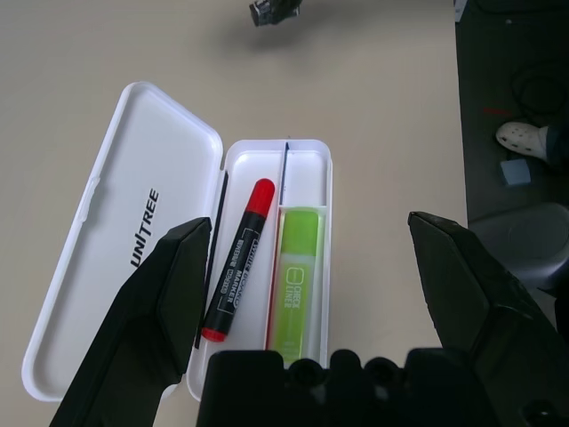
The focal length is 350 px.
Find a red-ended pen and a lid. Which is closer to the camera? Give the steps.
Red-ended pen: pixel (224, 304), depth ≈ 23.2 cm
Lid: pixel (300, 222), depth ≈ 25.9 cm
Depths: 23.2 < 25.9
Answer: red-ended pen
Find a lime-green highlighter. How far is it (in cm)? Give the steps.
Position in the image: (299, 240)
Edge pixels: (285, 361), (302, 209)
Apparent size = √((302 - 285)² + (361 - 209)²) = 153 px
True size ≈ 10.6 cm
Depth = focal length · true size / apparent size = 350 · 10.6 / 153 = 24.2 cm
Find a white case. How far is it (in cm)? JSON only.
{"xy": [158, 149], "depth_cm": 24.5}
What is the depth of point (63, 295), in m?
0.18
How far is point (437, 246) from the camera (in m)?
0.10
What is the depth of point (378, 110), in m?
0.31
